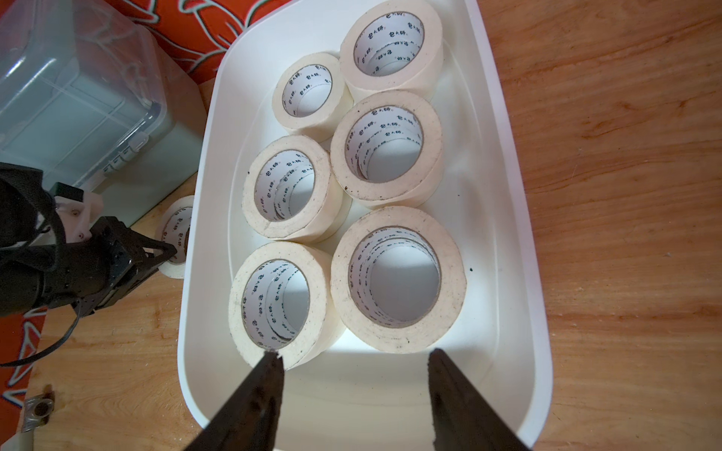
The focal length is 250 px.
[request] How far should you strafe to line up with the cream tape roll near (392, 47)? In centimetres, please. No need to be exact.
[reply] I'd say 5 centimetres to the right.
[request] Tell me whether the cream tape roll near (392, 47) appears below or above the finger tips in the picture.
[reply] The cream tape roll near (392, 47) appears above the finger tips in the picture.
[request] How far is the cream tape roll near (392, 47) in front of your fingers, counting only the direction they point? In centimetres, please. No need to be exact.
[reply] 34 centimetres along the approach axis.
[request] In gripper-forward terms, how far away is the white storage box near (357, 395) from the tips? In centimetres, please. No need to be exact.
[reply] Around 10 centimetres forward.
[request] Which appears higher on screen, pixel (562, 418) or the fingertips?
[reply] In the picture, the fingertips appear higher than pixel (562, 418).
